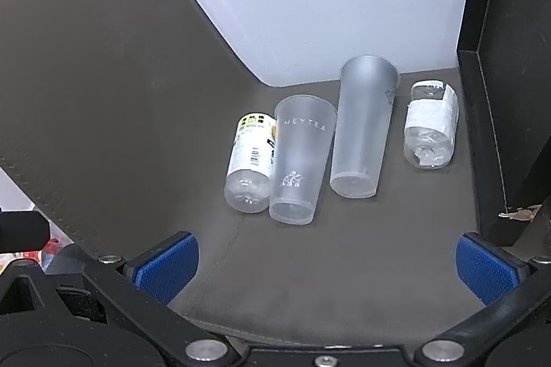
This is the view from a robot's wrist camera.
Based on the photo, is the white-labelled bottle seen at 250,167 too wide to grip with fingers that open to 8.1 centimetres? Write 1 for yes and 0 for no.
=> 0
Would the taller cup seen at 304,119 be narrow enough for fingers opened to 4.1 centimetres? Write 1 for yes and 0 for no.
=> 0
